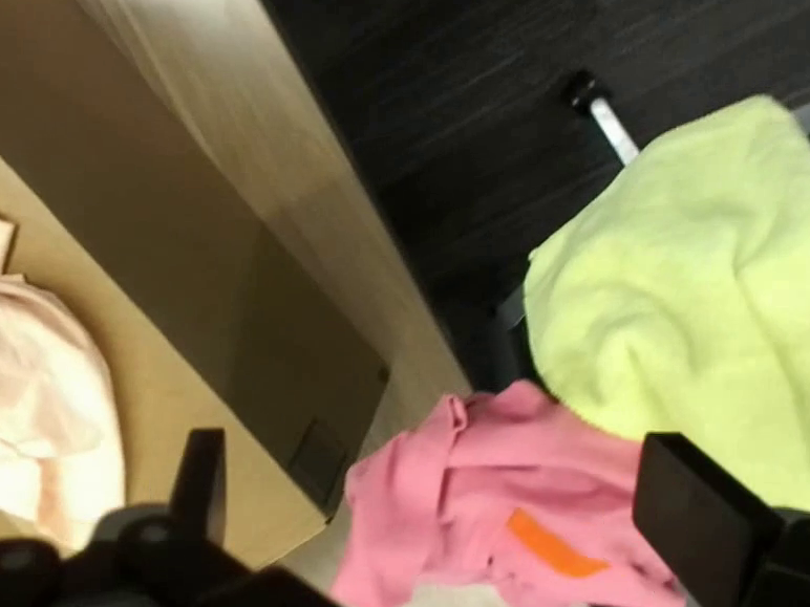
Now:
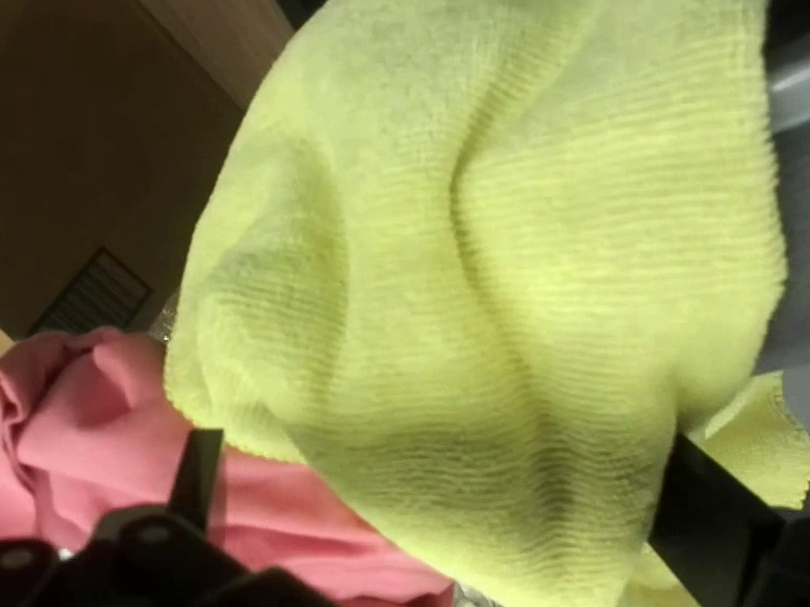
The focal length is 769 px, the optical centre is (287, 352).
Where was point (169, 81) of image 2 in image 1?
[325, 318]
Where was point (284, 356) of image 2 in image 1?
[665, 354]
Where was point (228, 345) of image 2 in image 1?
[630, 353]
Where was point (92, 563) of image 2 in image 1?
on the gripper
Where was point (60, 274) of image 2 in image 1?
[296, 430]
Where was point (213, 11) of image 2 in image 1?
[356, 274]
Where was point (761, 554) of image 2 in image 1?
on the gripper
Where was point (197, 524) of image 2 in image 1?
on the gripper
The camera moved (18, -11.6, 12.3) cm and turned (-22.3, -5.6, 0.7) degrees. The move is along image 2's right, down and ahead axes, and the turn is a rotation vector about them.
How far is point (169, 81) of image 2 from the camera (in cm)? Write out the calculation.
Match in image 1: (325, 318)
Lens distortion: small
Without the rotation = (325, 318) rotated by (22.3, 5.6, -0.7) degrees = (407, -7)
Parallax in x = 407 − 169 = 238 px
Pixels from centre = 407 − 287 = 120 px
Depth = (focal length × move right − pixels from centre × move ahead) / parallax = (769 × 18 − 120 × 12.3) / 238 = (13842 − 1476) / 238 = 12366 / 238 = 52.0 cm
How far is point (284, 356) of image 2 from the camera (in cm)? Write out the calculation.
Match in image 1: (665, 354)
Lens distortion: small
Without the rotation = (665, 354) rotated by (22.3, 5.6, -0.7) degrees = (799, 23)
Parallax in x = 799 − 284 = 515 px
Pixels from centre = 799 − 287 = 512 px
Depth = (focal length × move right − pixels from centre × move ahead) / parallax = (769 × 18 − 512 × 12.3) / 515 = (13842 − 6297.6) / 515 = 7544.4 / 515 = 14.6 cm
